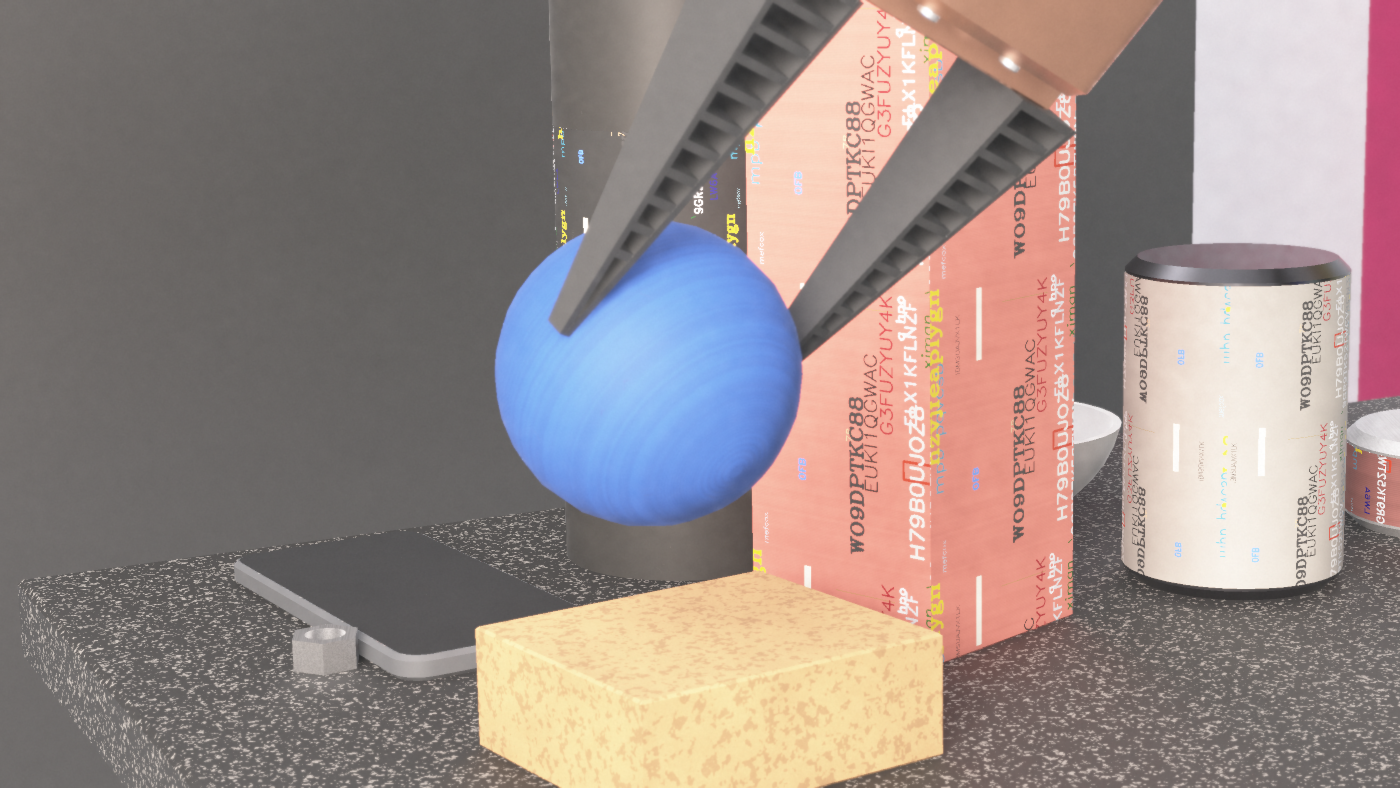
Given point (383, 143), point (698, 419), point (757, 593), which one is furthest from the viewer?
point (383, 143)

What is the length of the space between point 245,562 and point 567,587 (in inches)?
4.46

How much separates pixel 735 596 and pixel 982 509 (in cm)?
9.6

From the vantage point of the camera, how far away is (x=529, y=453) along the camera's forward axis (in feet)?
1.69

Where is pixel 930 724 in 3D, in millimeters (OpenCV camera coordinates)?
(62, 89, 653)

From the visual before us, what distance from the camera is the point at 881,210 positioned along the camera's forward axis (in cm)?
54.1

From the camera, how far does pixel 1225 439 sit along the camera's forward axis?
78.7cm

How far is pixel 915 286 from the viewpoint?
71.5cm

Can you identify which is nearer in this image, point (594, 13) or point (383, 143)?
point (594, 13)

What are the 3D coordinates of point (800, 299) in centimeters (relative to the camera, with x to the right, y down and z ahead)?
(2.3, -2.1, 54.9)

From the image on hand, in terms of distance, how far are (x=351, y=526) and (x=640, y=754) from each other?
21.13 inches

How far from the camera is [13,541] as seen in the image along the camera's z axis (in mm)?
1049

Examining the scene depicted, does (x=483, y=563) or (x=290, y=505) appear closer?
(x=483, y=563)

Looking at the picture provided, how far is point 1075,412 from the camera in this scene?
3.117 ft

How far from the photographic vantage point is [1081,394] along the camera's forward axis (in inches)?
50.73

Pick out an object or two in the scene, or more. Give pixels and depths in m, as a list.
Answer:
- phone [396, 597]: 0.796 m
- can [1235, 419]: 0.785 m

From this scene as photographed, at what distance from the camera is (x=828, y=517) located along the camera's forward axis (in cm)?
75.3

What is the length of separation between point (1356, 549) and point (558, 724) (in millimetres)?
354
